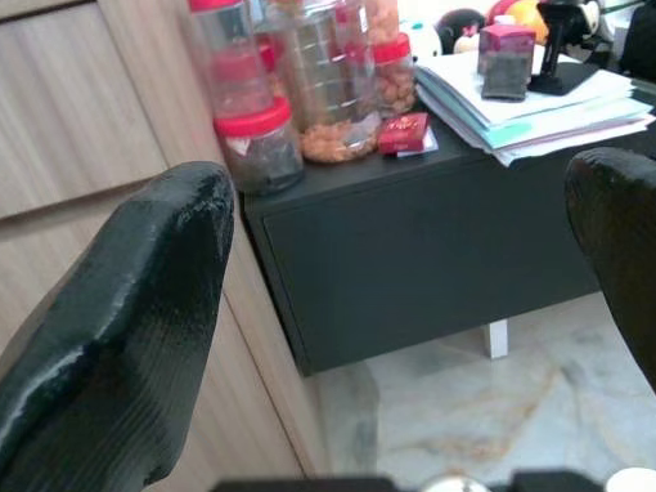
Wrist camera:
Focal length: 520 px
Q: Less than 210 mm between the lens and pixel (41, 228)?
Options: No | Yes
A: No
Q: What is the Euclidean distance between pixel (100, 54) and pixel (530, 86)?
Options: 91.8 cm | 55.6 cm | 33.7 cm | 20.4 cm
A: 55.6 cm
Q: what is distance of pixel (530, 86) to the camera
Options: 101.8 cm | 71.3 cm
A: 71.3 cm
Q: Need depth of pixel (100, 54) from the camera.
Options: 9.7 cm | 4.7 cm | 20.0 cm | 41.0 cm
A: 41.0 cm
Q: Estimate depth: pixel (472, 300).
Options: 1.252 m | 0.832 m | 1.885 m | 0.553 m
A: 0.832 m
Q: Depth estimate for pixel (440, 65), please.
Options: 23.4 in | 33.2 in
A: 33.2 in
